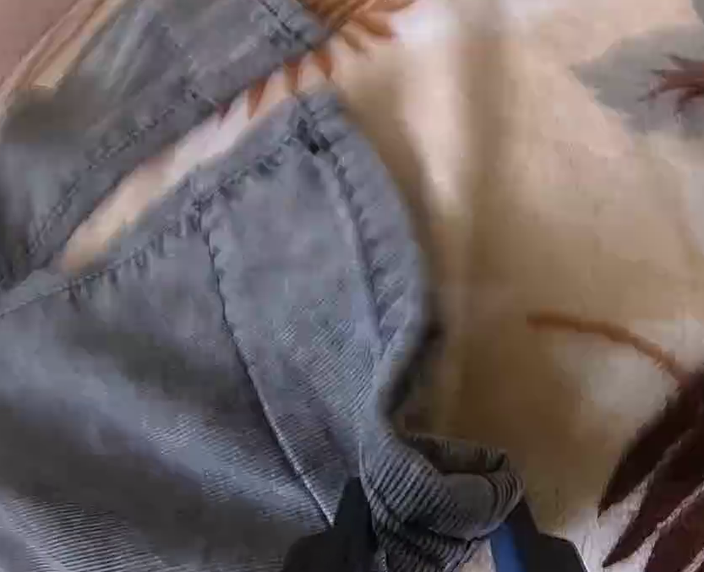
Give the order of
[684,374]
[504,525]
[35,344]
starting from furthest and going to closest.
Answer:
[35,344] → [684,374] → [504,525]

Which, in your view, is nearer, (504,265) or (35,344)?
(504,265)

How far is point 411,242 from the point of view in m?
0.15

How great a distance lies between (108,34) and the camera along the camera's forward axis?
1.215 ft

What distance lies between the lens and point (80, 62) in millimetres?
366

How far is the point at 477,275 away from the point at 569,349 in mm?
35

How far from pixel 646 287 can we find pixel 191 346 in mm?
146

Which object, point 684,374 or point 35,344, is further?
point 35,344

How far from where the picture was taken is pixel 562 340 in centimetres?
13.3

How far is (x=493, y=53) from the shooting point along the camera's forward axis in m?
0.19

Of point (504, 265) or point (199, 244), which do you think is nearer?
point (504, 265)

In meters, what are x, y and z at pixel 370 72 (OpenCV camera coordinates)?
(0.006, -0.094, 0.215)

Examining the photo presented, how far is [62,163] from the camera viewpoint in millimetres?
264

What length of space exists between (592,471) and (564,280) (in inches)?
2.17

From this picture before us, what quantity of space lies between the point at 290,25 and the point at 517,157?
0.16 metres

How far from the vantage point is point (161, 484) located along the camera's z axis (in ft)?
0.52

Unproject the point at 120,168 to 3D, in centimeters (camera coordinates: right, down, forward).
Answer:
(-12.4, -6.5, 25.2)

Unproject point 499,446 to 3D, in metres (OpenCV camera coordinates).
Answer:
(0.039, 0.042, 0.129)

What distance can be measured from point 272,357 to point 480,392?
2.50 inches

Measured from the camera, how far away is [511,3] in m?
0.20

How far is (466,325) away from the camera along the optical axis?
5.71 inches

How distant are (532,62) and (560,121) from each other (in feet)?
0.12

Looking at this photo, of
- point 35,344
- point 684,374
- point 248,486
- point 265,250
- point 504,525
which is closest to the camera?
point 504,525
